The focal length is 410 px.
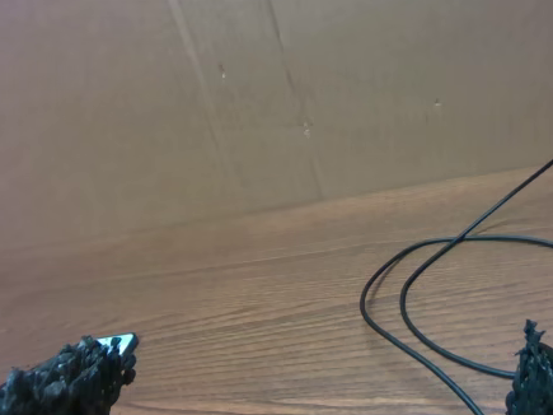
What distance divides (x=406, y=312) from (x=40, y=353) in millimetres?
428

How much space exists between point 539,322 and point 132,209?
0.677 m

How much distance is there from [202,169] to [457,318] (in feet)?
1.593

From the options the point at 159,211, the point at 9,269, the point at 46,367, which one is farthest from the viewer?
the point at 9,269

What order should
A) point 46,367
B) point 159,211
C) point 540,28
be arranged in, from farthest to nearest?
point 159,211
point 540,28
point 46,367

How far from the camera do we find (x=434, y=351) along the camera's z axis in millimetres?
317

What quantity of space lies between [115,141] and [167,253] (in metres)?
0.224

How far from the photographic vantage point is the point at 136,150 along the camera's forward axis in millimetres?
729

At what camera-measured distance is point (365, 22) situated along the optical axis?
53.7 cm

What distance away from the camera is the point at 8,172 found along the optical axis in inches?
32.88

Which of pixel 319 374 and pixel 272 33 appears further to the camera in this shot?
pixel 272 33

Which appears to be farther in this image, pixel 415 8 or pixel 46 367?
pixel 415 8

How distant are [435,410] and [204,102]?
0.535m

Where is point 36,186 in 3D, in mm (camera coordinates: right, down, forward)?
(-451, -40, 830)

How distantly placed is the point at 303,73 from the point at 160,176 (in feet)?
1.018

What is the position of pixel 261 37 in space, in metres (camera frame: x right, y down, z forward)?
(-0.020, -0.239, 0.587)

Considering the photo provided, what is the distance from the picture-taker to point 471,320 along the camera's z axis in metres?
0.334

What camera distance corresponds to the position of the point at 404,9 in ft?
1.693

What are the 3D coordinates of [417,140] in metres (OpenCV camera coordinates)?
(0.205, -0.097, 0.580)

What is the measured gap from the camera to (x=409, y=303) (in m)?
0.377

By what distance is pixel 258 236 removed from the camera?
615 mm

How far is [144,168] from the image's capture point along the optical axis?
29.12 inches

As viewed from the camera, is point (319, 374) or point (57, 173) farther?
point (57, 173)
